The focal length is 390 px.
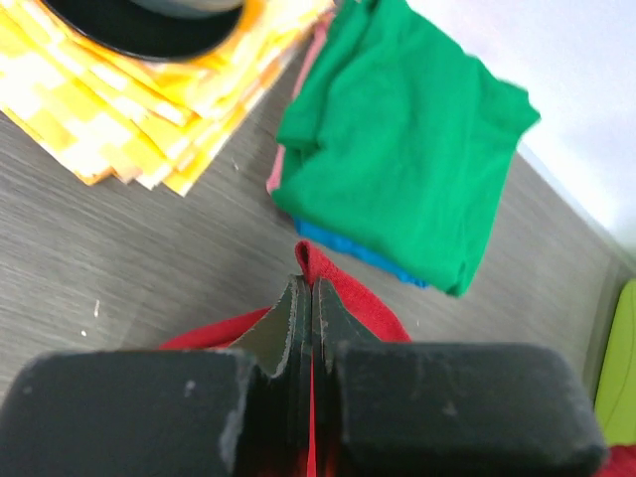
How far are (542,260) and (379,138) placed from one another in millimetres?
358

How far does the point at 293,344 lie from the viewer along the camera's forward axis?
84 millimetres

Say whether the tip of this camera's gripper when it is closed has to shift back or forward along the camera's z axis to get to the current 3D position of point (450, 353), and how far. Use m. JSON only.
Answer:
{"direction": "back", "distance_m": 0.115}

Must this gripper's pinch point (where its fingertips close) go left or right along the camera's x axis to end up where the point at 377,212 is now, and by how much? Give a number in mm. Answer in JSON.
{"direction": "right", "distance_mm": 45}

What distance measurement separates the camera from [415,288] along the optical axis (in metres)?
0.405

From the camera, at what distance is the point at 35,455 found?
0.029 metres

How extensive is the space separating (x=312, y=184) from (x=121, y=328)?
0.540ft

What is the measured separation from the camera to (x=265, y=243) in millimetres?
324

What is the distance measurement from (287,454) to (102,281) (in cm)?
24.2

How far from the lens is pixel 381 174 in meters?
0.287

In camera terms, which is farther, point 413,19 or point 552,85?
point 552,85

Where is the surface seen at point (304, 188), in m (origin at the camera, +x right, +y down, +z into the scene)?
(-0.009, -0.034, 0.257)

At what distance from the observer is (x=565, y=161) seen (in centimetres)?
52.8

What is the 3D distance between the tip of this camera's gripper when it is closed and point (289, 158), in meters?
0.146

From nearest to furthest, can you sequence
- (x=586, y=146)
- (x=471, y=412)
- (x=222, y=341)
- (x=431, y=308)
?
(x=471, y=412) < (x=222, y=341) < (x=431, y=308) < (x=586, y=146)

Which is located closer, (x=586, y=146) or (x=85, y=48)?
(x=85, y=48)

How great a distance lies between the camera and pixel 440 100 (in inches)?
12.35

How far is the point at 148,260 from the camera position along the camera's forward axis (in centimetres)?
27.8

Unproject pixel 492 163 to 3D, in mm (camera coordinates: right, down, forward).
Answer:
(158, -70, 354)

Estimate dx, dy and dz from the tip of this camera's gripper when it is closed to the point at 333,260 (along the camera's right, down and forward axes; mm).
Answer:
(16, 0, 207)

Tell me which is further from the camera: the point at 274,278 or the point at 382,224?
the point at 274,278

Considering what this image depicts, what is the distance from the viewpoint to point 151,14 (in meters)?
0.257

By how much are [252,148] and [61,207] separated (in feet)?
0.473

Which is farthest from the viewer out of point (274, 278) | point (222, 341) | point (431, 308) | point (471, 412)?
point (431, 308)

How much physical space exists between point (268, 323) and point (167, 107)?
0.211 m

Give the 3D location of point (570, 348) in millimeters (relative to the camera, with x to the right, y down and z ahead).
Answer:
(357, 153, 547)

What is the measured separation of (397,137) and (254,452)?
285 millimetres
